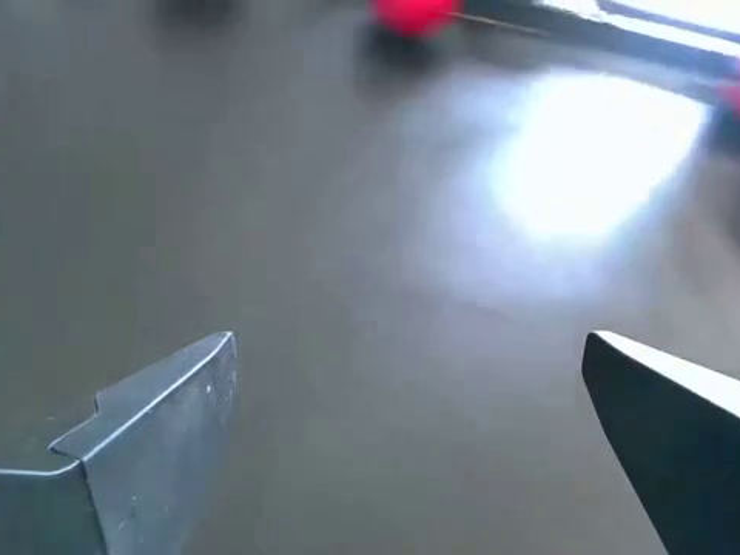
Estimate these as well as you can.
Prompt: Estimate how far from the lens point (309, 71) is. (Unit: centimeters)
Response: 36 cm.

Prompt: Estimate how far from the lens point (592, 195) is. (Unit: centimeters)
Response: 35 cm.

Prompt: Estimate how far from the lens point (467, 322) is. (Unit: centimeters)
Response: 27 cm.

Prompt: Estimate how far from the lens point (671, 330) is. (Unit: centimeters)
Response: 30 cm.

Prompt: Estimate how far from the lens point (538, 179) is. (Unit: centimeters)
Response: 35 cm.

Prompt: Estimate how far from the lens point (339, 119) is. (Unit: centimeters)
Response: 34 cm.

